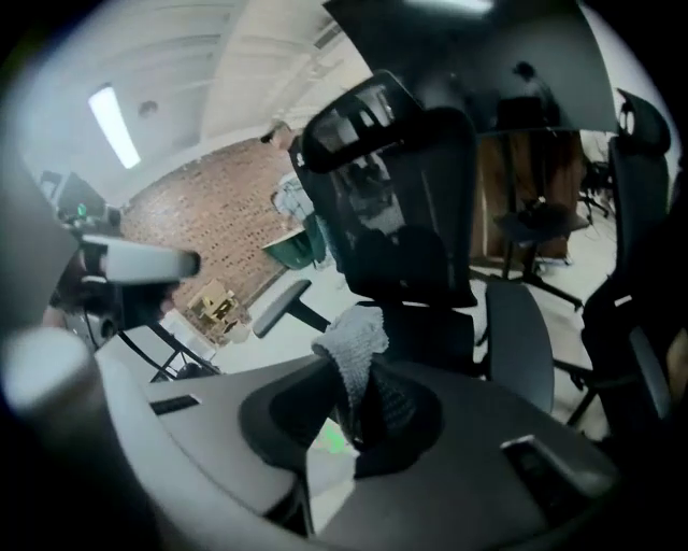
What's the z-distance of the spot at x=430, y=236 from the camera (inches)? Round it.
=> 16 in
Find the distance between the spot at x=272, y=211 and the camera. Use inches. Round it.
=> 113 in
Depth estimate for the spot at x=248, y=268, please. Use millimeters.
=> 2574 mm
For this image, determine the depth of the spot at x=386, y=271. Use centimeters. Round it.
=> 56 cm
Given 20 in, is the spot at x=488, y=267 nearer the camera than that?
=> no
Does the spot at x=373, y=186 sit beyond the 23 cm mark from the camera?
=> yes
